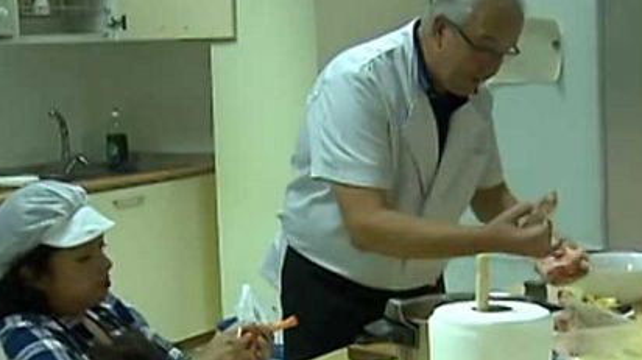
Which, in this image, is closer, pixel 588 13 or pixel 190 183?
pixel 588 13

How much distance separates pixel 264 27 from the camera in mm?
5300

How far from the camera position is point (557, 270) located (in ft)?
8.84

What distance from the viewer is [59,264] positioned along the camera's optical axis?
2.40 metres

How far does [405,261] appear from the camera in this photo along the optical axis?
2.89 m

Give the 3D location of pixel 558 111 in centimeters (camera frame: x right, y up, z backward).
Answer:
(77, 22, -433)

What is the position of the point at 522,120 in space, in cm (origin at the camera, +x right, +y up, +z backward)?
(66, 19, -440)

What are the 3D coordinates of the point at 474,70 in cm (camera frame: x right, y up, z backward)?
(32, 23, -283)

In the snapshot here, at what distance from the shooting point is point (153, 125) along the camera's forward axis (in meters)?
6.04

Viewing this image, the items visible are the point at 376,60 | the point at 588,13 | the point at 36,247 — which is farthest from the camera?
the point at 588,13

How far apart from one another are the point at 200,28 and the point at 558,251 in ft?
9.73

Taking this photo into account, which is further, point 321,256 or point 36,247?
point 321,256

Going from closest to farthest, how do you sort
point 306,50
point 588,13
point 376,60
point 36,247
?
point 36,247
point 376,60
point 588,13
point 306,50

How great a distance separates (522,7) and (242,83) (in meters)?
2.69

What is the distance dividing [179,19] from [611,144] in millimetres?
1945

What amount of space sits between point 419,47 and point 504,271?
1.66 meters

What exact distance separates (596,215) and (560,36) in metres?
0.59

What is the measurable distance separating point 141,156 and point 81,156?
0.27 m

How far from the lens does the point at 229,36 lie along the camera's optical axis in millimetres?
5373

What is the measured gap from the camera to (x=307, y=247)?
300cm

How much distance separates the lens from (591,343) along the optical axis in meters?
2.59

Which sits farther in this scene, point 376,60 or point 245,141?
point 245,141

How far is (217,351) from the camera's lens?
2342 mm
